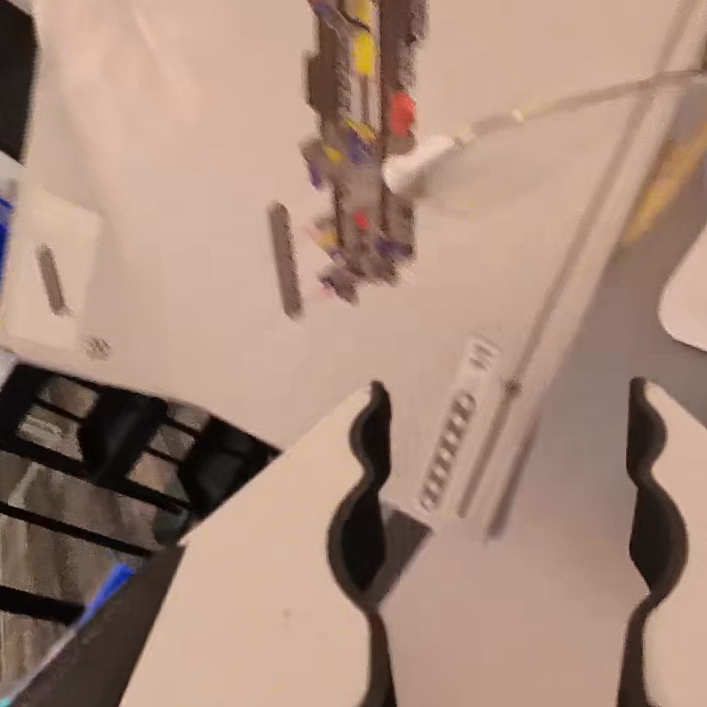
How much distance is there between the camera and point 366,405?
0.125 meters

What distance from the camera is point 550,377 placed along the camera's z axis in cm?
21.8

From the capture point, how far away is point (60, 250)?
28.8cm

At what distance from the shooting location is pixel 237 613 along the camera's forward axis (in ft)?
0.272

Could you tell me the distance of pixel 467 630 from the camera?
1.272 feet

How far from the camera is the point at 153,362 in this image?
28.9 centimetres
